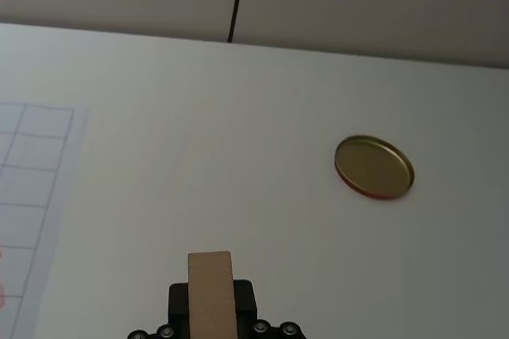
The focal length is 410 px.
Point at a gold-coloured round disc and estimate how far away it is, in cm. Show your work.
Location: (371, 164)
Edges: (337, 149), (410, 186)
Apparent span = √((410 - 337)² + (186 - 149)²) = 82 px
Physical span ≈ 6.4 cm
Depth = focal length × physical span / apparent span = 410 × 6.4 / 82 = 32.0 cm
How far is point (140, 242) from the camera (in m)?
0.28
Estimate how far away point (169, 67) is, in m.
0.39
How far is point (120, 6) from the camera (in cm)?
41.5
